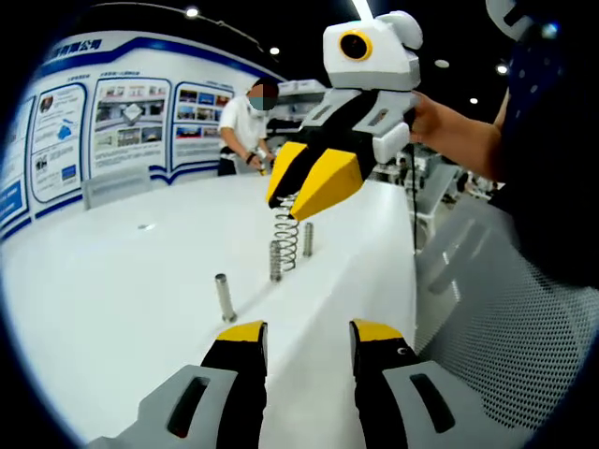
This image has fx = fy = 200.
Pixel (274, 210) is how far from the camera?

58.9 cm

Camera-wise, pixel (324, 311) or pixel (229, 98), which is closer?

pixel (324, 311)

What's the depth of pixel (217, 297) in this frame?

22.4 cm

What's the distance from my viewpoint to pixel (178, 317)?

18.0 cm

Distance, pixel (324, 311) to pixel (178, 317)?

17.5 cm

